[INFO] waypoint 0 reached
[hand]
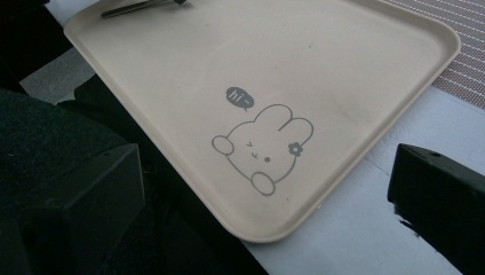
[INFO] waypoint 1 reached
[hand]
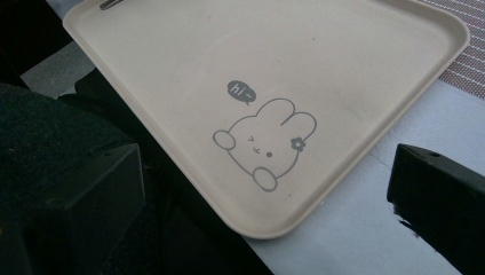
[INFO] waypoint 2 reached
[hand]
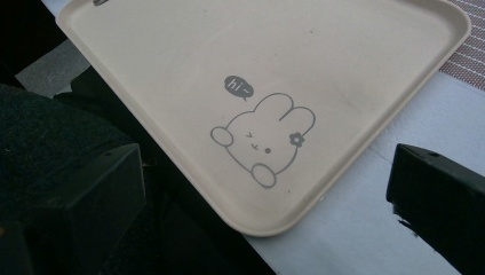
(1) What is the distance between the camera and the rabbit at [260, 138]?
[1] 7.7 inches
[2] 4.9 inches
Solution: [1]
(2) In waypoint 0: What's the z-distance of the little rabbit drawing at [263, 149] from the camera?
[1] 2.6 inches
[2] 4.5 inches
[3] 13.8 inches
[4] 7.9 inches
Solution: [4]
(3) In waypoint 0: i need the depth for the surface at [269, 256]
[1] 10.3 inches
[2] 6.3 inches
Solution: [2]
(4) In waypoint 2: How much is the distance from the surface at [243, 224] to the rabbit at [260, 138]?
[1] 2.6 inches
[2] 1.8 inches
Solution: [1]
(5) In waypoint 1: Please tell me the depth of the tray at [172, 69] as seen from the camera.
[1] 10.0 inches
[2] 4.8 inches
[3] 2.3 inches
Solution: [1]
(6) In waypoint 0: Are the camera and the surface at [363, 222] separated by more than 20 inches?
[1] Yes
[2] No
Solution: [2]
